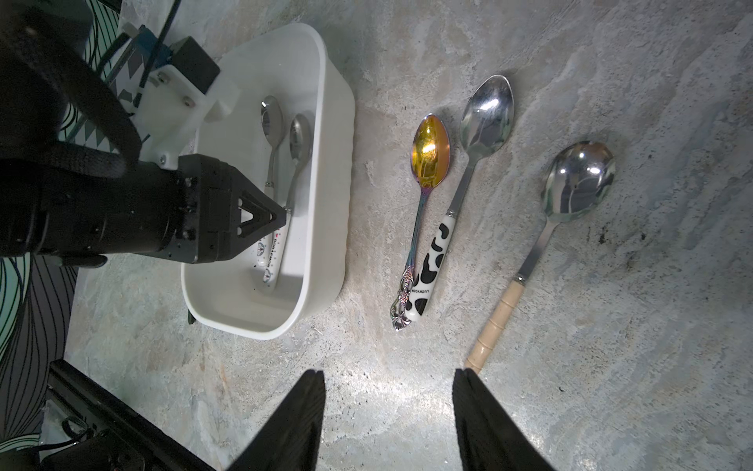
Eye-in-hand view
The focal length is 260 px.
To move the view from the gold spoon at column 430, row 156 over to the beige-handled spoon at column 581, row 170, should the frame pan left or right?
Right
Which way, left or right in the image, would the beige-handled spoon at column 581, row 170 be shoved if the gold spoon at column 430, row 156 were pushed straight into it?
Right
